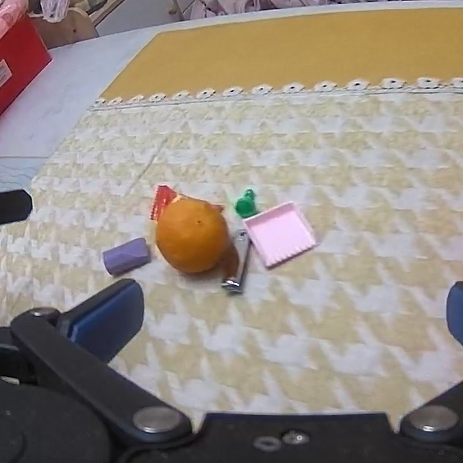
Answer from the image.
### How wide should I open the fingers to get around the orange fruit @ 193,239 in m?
0.051

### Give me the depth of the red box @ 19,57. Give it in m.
0.699

